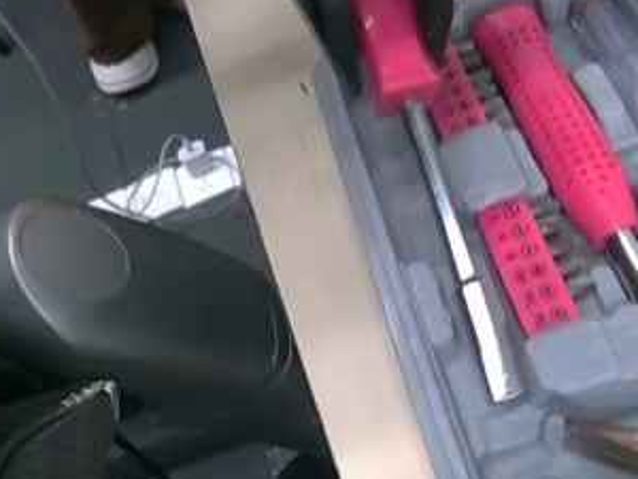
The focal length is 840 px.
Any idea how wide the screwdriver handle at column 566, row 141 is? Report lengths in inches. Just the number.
0.9
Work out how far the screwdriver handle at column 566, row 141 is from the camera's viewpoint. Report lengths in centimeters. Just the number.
26.1
